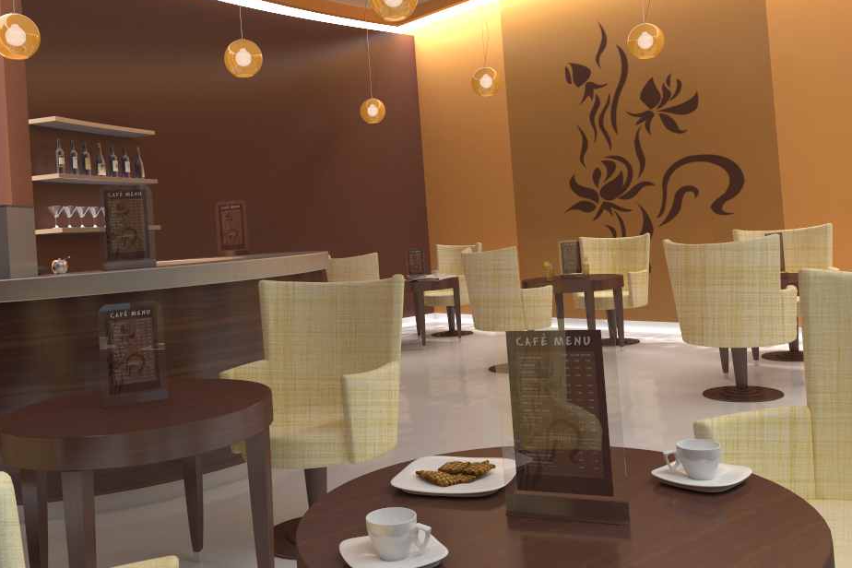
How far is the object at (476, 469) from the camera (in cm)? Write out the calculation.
Edge pixels: (461, 470), (495, 467)
True span ≈ 6.7 cm
Span in the image = sqrt((495 - 461)^2 + (470 - 467)^2) = 34 px
Focal length ≈ 820 px
Depth = focal length * true span / span in the image = 820 * 6.7 / 34 = 161.6 cm
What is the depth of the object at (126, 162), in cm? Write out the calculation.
Edge pixels: (124, 146), (126, 177)
True span ≈ 27.7 cm
Span in the image = sqrt((126 - 124)^2 + (177 - 146)^2) = 31 px
Depth = focal length * true span / span in the image = 820 * 27.7 / 31 = 732.7 cm
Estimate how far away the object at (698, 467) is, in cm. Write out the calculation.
Edge pixels: (664, 458), (751, 473)
True span ≈ 16.5 cm
Span in the image = sqrt((751 - 664)^2 + (473 - 458)^2) = 88 px
Depth = focal length * true span / span in the image = 820 * 16.5 / 88 = 153.8 cm
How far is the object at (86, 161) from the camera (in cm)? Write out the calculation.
Edge pixels: (84, 143), (86, 175)
True span ≈ 27.0 cm
Span in the image = sqrt((86 - 84)^2 + (175 - 143)^2) = 32 px
Depth = focal length * true span / span in the image = 820 * 27.0 / 32 = 691.9 cm
